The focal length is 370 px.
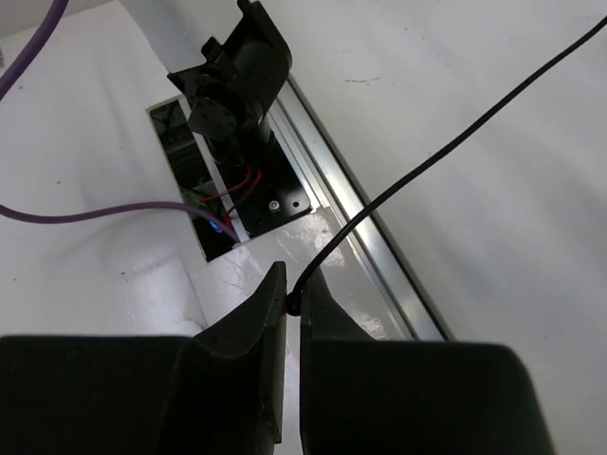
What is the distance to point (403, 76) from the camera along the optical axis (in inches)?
17.19

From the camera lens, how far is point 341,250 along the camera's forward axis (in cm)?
35.1

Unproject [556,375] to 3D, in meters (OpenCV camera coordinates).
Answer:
(0.204, 0.126, 0.307)

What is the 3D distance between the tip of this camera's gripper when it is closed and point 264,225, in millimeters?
218

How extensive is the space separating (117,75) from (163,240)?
0.769 feet

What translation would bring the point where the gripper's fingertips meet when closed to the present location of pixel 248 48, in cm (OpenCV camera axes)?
(-4.0, -14.6, 11.8)

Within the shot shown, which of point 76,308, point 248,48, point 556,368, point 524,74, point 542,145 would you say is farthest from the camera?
point 524,74

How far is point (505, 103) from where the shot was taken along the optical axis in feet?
1.357

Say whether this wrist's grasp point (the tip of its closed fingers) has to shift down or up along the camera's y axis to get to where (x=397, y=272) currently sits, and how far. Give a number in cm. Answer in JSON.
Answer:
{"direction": "down", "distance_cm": 2.5}

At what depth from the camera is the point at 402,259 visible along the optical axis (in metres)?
0.352

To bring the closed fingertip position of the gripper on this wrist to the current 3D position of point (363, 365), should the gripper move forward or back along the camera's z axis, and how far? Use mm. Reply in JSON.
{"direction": "back", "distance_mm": 117}

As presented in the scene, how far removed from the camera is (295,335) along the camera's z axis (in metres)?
0.079

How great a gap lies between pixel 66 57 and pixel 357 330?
54.9 cm

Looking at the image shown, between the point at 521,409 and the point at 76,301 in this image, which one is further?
the point at 76,301

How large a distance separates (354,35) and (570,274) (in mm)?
361

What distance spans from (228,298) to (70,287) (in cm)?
15.3

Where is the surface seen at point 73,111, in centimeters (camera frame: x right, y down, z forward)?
(-27.8, -13.2, 42.9)

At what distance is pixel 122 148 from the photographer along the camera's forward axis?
0.407m

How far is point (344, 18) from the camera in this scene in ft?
1.565

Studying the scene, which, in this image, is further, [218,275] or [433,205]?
[433,205]

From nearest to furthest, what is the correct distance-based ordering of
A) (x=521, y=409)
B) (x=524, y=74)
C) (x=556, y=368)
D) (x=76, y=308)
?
(x=521, y=409) < (x=556, y=368) < (x=76, y=308) < (x=524, y=74)

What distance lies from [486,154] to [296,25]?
0.938 feet

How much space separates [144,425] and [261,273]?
31.9cm

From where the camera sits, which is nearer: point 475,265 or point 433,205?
point 475,265

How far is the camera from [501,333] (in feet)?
1.056

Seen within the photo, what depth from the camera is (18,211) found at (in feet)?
1.246

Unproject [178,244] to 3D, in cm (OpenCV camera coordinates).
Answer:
(-12.9, 1.9, 36.2)
